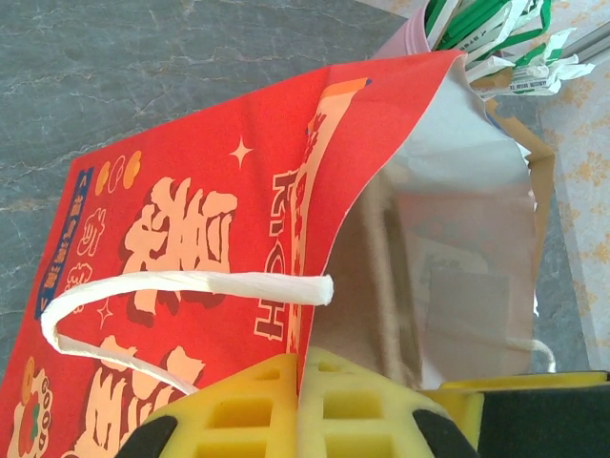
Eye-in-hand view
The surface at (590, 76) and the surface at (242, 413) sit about 81.7 cm from each other.
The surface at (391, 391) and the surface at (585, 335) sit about 71.2 cm from each other.
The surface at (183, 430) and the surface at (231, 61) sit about 41.5 cm from each other.
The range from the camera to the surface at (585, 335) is 60.4 cm.
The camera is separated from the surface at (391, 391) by 6.9 cm.
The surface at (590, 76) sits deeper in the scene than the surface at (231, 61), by 22.9 cm.
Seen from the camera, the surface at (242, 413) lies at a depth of 7.1 cm.
